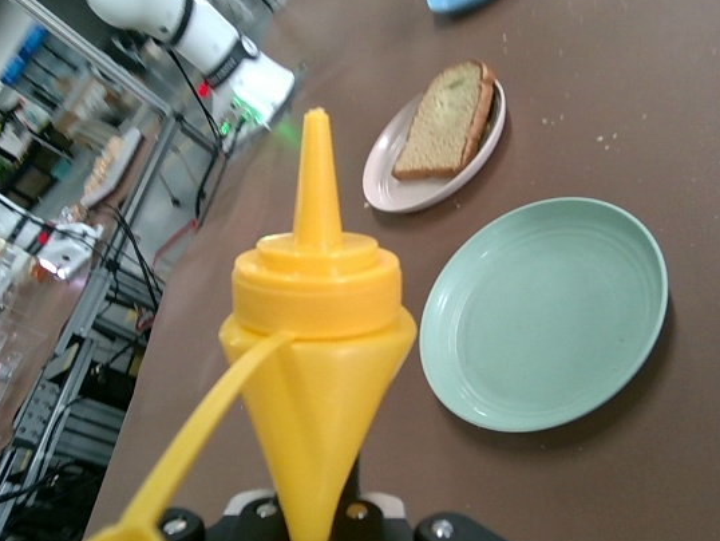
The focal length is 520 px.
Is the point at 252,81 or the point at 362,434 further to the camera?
the point at 252,81

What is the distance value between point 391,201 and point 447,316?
0.660 ft

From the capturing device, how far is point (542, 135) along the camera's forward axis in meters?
0.52

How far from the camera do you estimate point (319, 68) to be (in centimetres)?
106.6

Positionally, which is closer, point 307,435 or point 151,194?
point 307,435

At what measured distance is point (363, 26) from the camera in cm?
102.6

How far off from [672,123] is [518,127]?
15.8 centimetres

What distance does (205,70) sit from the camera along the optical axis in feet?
3.42

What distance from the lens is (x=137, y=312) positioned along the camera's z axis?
162.6cm

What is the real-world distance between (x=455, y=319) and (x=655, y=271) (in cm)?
16.6

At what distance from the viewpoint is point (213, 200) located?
108.1 cm

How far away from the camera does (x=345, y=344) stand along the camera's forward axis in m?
0.11

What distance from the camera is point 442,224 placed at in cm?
55.3

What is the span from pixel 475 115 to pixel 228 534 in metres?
0.53

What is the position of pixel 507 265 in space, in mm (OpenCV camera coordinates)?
(130, -4, 454)

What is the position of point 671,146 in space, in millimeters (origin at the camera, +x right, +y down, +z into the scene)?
(249, -99, 412)

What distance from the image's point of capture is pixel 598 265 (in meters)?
0.39

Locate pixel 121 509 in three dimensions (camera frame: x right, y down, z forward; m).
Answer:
(-0.326, 0.326, 0.693)

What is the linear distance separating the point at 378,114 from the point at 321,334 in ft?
2.36

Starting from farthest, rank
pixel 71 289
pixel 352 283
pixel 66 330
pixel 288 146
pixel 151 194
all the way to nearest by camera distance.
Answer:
pixel 151 194 → pixel 71 289 → pixel 66 330 → pixel 288 146 → pixel 352 283

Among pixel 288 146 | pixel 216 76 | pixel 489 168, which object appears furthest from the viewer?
pixel 216 76

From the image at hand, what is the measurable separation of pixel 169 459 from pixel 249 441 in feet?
1.74

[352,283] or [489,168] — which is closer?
[352,283]
